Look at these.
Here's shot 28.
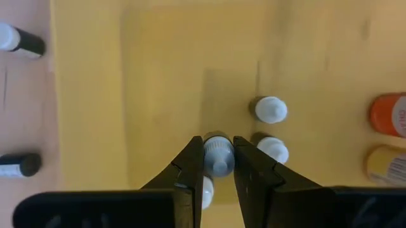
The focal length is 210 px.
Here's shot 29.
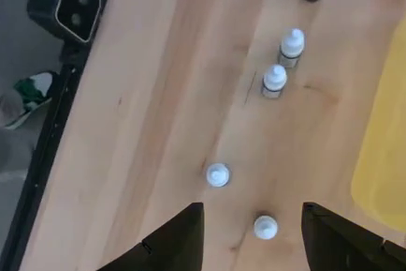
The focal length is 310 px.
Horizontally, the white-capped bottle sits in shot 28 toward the left.
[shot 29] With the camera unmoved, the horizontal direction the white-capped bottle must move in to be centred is left.
